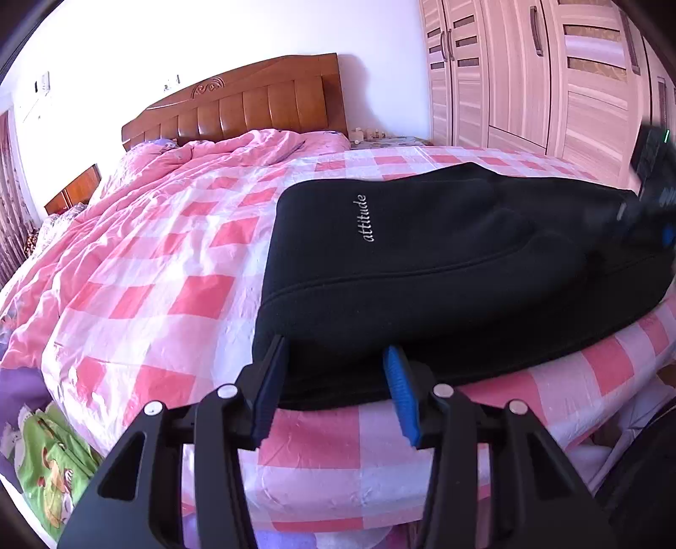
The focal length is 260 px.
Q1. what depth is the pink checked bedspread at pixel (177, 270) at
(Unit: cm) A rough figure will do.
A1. Somewhere near 27 cm.

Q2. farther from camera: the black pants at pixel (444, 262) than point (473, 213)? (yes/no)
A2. No.

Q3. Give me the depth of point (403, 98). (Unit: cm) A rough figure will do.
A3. Looks like 151 cm.

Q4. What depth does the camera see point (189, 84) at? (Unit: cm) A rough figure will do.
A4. It's about 133 cm away.

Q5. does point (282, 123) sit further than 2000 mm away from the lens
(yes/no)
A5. No.

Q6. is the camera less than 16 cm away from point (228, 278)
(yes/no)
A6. No.

